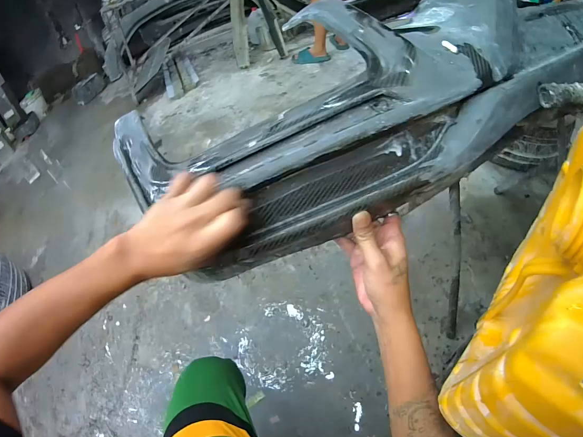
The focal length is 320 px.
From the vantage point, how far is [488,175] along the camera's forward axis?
3.955ft

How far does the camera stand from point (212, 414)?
1.647 ft

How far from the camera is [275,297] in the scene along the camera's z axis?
1.03 m

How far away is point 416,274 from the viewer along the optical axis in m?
1.02

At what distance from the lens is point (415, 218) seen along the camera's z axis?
1153mm

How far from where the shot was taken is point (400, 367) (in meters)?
0.33

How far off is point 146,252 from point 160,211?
1.72 inches

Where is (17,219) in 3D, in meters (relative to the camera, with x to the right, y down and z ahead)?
(-2.066, 0.006, 1.780)

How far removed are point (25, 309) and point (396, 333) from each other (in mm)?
386

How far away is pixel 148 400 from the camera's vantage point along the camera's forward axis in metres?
0.84

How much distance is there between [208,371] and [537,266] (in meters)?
0.61

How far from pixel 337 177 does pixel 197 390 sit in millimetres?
485

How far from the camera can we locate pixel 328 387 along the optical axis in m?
0.80

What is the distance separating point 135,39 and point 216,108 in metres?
2.21

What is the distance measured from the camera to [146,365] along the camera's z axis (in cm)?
93.8

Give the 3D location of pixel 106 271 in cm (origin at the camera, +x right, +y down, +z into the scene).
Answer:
(-18.7, 5.4, 28.7)

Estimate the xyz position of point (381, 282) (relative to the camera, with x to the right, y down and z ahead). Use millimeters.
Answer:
(96, 68, 331)
